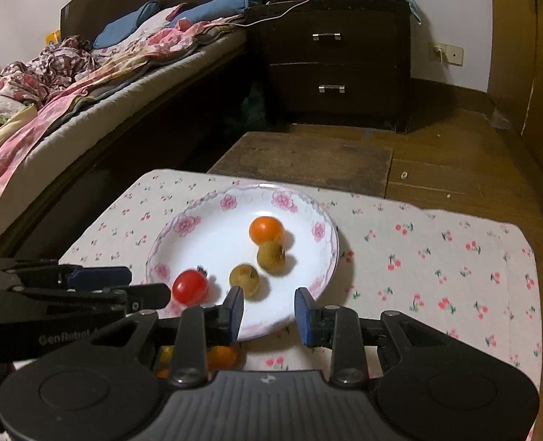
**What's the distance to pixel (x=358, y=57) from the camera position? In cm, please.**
77.5

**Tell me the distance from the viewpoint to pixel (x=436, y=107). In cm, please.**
104.7

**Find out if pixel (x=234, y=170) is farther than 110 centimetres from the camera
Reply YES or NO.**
NO.

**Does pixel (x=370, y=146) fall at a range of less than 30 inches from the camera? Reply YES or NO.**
YES.

